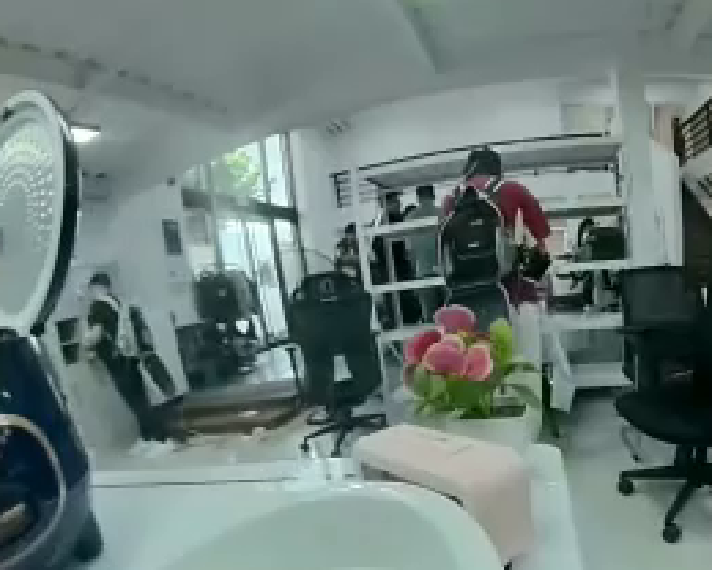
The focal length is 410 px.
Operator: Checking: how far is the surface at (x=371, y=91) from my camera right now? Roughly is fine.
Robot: About 3.7 metres
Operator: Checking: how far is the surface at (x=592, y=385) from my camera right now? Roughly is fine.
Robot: About 2.6 metres
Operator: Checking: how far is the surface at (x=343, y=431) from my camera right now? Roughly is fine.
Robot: About 2.7 metres
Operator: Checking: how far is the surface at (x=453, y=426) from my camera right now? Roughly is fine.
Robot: About 0.3 metres
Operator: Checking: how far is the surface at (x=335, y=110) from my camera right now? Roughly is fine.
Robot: About 3.9 metres
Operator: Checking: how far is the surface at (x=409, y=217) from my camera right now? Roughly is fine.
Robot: About 3.6 metres
